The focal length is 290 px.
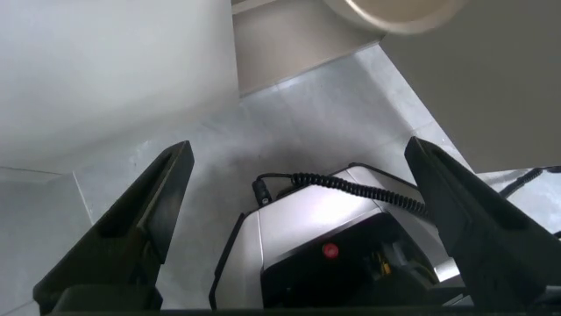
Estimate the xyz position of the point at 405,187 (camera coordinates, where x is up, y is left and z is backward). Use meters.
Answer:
(-0.047, -0.237, -0.533)

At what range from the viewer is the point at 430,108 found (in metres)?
0.686

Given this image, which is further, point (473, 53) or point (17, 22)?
point (473, 53)

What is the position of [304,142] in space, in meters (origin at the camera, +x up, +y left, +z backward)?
(0.053, -0.068, -0.761)

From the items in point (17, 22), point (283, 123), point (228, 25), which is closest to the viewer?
point (17, 22)

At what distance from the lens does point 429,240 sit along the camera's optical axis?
1.715 ft

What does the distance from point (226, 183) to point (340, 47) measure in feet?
1.424

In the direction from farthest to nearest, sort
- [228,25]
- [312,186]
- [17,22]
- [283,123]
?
[283,123] → [312,186] → [228,25] → [17,22]

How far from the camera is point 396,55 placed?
684mm

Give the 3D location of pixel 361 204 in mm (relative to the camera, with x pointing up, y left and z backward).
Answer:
(-74, -147, -509)

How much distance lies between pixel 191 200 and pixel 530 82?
710 millimetres

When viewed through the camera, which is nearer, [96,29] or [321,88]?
[96,29]

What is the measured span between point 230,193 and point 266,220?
250 millimetres

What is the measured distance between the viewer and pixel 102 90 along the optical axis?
36.1 centimetres

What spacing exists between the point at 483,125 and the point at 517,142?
0.068 meters

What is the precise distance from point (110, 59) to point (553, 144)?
0.680 meters

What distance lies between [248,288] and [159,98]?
341 mm

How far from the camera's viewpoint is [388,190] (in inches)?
20.18

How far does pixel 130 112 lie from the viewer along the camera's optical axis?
1.496 feet

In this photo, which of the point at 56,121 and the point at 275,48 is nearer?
the point at 56,121

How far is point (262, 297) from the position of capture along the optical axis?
477 millimetres

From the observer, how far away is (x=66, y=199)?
606 millimetres

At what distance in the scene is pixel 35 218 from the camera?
1.733 ft
